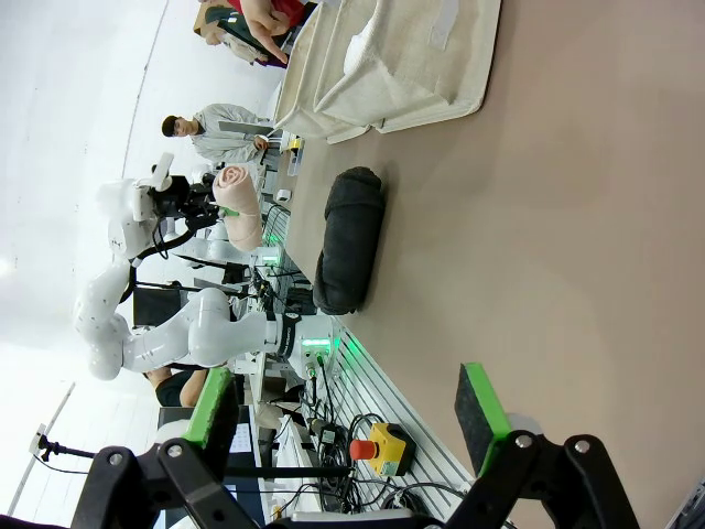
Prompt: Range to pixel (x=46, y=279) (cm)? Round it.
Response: 394

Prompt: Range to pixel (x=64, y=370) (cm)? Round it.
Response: 380

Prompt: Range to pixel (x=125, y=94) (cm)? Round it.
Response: 403

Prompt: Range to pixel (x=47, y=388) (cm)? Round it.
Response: 336

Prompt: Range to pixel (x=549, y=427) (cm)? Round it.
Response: 25

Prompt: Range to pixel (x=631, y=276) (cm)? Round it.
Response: 20

